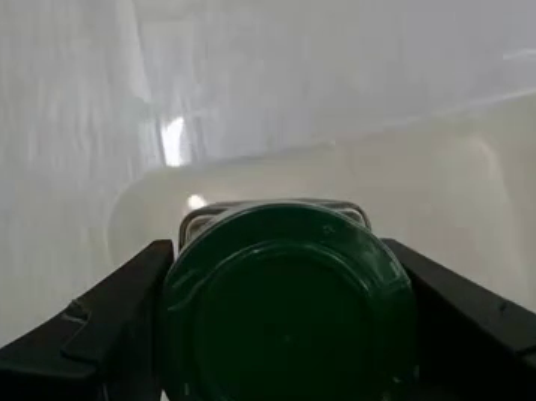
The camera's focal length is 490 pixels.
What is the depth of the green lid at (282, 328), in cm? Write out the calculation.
Physical span ≈ 4.2 cm
Edges: (159, 328), (413, 328)
Apparent span = 413 - 159 = 254 px
Depth = focal length * physical span / apparent span = 490 * 4.2 / 254 = 8.1 cm
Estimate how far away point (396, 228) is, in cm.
25.2
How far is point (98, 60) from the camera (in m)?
0.261
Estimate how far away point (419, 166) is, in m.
0.252
